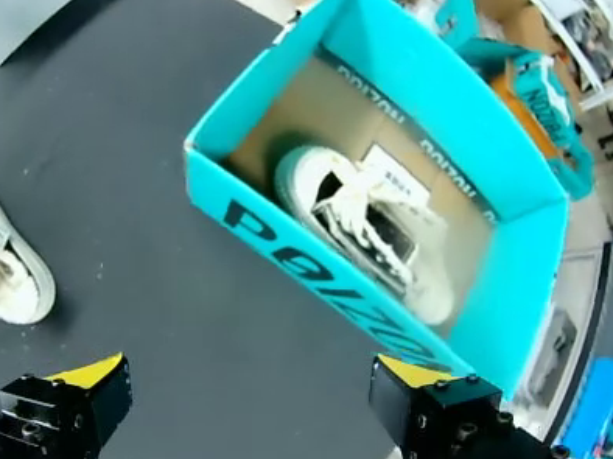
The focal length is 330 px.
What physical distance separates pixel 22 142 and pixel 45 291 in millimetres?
201

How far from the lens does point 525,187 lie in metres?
0.392

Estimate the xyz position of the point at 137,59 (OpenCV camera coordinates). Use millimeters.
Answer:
(-213, -231, 354)

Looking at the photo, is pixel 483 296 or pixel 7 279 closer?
pixel 7 279

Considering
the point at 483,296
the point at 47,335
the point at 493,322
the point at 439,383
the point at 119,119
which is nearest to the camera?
the point at 439,383

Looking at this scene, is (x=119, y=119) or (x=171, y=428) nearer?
(x=171, y=428)

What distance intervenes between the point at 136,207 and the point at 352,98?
31.6 centimetres

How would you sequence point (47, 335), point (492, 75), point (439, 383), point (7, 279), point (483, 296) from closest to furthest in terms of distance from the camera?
point (439, 383)
point (7, 279)
point (47, 335)
point (483, 296)
point (492, 75)

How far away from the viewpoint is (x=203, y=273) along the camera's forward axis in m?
0.343

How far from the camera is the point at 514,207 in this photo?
43.1 cm

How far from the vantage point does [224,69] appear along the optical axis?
1.275 feet

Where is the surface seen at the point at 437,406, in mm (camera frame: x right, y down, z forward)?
(36, 44, 71)

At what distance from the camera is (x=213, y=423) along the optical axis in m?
0.319

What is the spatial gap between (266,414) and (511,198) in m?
0.445

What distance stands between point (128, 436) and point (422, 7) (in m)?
1.917

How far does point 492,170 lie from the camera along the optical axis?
408mm

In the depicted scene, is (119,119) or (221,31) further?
(221,31)

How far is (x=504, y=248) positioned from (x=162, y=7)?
62.3 centimetres

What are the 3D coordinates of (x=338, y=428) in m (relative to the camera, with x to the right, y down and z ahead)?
(0.050, 0.252, 0.366)

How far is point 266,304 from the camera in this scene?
1.182 feet

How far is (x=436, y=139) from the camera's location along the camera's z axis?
427mm

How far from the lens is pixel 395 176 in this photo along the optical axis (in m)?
0.440

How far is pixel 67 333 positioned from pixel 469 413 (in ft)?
1.241
